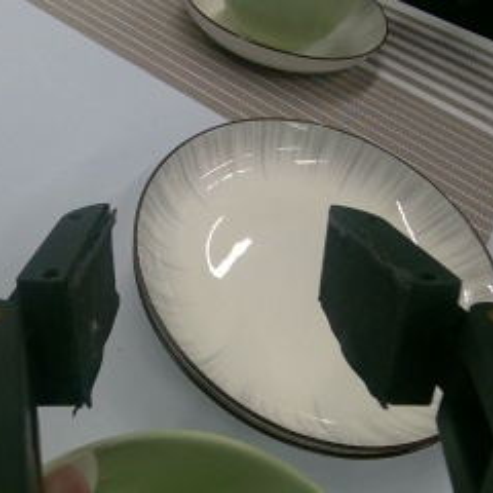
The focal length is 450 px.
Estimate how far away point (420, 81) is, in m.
0.39
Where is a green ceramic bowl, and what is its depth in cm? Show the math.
Pixel: (153, 461)
Edges: (52, 462), (278, 462)
Apparent span = 278 - 52 = 226 px
Real span: about 5.8 cm
Depth = focal length * real span / apparent span = 450 * 5.8 / 226 = 11.5 cm
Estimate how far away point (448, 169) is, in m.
0.33
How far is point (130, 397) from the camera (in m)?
0.20
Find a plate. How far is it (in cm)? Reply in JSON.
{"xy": [247, 185], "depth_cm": 26.0}
